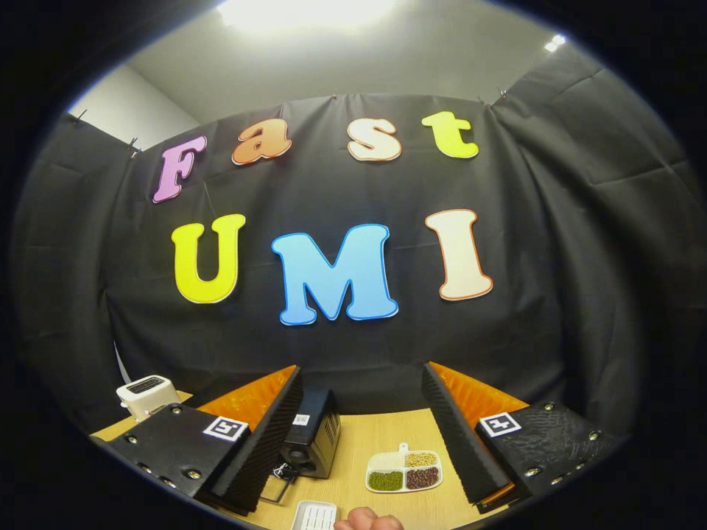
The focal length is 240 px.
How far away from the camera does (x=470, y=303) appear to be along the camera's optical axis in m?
0.60

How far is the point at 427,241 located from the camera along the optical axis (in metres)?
0.64

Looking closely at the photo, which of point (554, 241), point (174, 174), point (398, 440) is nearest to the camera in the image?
point (398, 440)

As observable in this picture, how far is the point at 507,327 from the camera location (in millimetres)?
575

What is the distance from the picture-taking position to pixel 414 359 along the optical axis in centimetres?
59.4

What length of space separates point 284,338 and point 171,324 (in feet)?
1.48

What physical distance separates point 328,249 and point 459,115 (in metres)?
0.80

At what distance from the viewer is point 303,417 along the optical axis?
352 millimetres

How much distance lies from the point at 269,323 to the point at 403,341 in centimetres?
38.2

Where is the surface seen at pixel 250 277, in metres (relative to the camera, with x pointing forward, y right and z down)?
(0.649, -0.306, 0.040)

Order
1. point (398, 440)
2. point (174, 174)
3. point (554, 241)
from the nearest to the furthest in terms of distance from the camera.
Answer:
point (398, 440)
point (554, 241)
point (174, 174)

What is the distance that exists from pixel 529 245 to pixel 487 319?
0.997ft

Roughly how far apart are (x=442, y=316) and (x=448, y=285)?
0.10m

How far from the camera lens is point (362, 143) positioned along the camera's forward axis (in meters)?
0.68

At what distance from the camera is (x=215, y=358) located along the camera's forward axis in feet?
2.03

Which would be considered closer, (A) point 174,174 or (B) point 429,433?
(B) point 429,433

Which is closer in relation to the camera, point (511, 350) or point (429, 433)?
point (429, 433)

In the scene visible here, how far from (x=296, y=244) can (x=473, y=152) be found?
69.9 centimetres

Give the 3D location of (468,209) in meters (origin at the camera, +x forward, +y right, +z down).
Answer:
(0.640, 0.347, -0.193)

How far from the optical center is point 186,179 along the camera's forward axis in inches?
26.81

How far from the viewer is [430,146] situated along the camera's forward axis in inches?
26.62

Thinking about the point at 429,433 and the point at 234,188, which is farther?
the point at 234,188

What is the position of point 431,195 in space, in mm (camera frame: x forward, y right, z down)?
(653, 234, -238)
